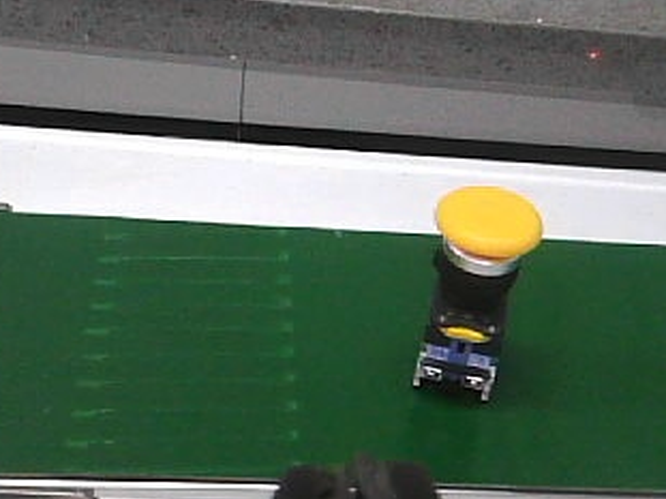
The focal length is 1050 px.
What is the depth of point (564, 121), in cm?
65.5
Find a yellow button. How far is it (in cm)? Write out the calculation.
Location: (495, 223)
Edges: (437, 223), (540, 223)
Size in pixels = 540 − 437 = 103 px
Actual size ≈ 3.4 cm
Depth = focal length × actual size / size in pixels = 1050 × 3.4 / 103 = 34.7 cm
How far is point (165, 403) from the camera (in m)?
0.379
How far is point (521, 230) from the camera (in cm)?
34.9
